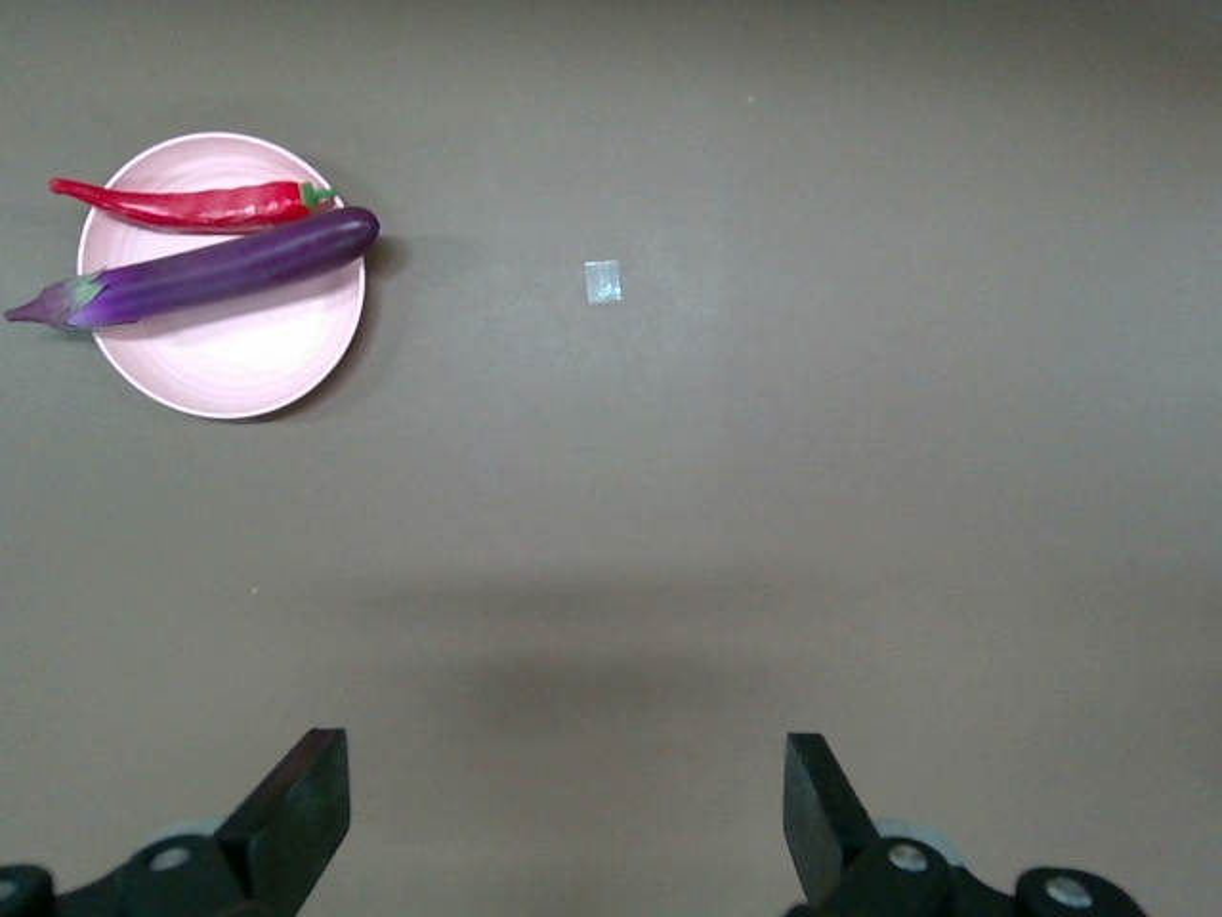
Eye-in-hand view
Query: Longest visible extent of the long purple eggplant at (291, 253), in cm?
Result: 24.4
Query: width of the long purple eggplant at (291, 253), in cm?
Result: 3.4
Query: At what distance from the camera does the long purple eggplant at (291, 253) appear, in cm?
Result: 48.8
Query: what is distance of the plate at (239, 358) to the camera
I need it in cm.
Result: 54.3
